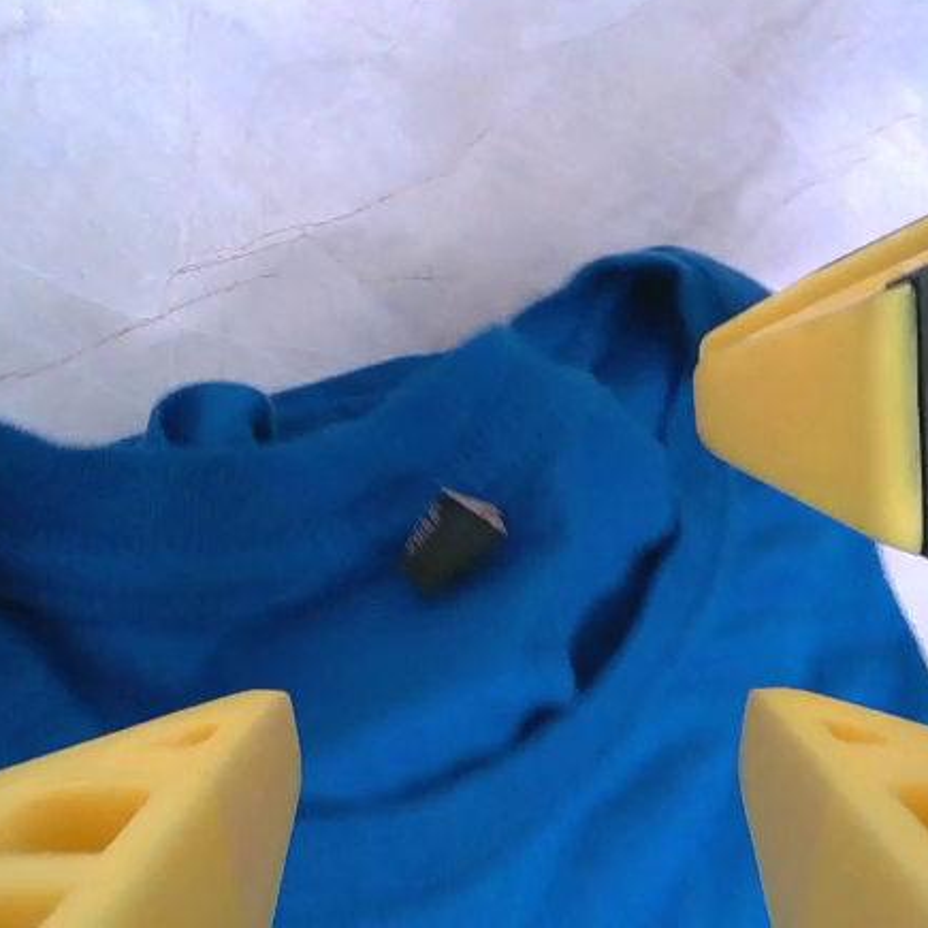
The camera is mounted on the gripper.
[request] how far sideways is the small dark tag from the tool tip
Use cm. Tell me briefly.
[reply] About 1.1 centimetres to the left.
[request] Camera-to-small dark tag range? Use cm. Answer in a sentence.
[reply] It's 15.6 centimetres away.
